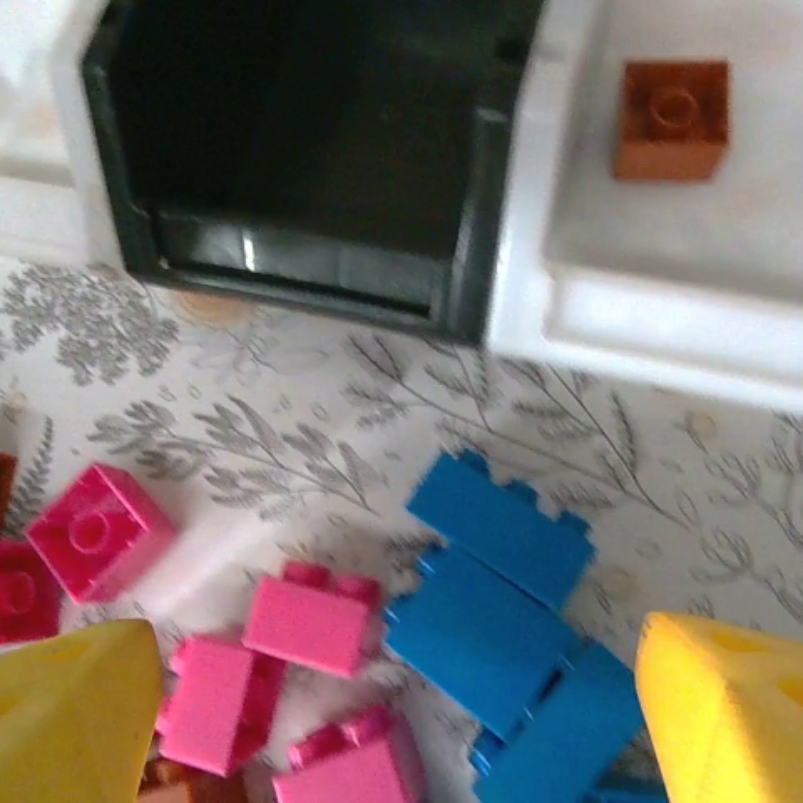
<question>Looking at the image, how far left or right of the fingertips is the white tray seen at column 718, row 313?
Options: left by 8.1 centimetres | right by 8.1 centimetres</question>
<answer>right by 8.1 centimetres</answer>
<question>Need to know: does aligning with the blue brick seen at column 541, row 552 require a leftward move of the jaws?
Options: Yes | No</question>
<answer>No</answer>
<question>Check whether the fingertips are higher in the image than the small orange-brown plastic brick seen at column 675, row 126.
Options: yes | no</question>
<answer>no</answer>
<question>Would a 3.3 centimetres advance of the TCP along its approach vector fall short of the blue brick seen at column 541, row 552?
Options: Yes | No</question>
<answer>Yes</answer>
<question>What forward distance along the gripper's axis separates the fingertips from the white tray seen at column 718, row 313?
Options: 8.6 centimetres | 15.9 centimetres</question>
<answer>8.6 centimetres</answer>
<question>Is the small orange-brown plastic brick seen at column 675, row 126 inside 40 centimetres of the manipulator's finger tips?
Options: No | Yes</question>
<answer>Yes</answer>
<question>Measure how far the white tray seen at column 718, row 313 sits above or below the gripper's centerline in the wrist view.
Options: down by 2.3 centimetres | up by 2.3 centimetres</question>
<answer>up by 2.3 centimetres</answer>
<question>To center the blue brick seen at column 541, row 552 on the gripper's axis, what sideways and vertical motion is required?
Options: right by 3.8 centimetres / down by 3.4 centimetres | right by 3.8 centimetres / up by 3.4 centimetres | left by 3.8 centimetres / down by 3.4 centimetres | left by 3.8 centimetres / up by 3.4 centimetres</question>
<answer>right by 3.8 centimetres / down by 3.4 centimetres</answer>
